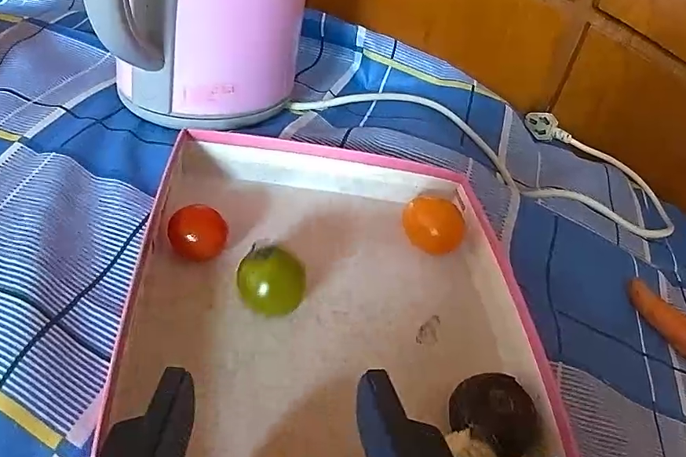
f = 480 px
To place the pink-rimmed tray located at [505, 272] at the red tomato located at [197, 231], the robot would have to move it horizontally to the left in the image.
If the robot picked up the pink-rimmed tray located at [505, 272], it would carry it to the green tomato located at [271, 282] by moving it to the left in the frame.
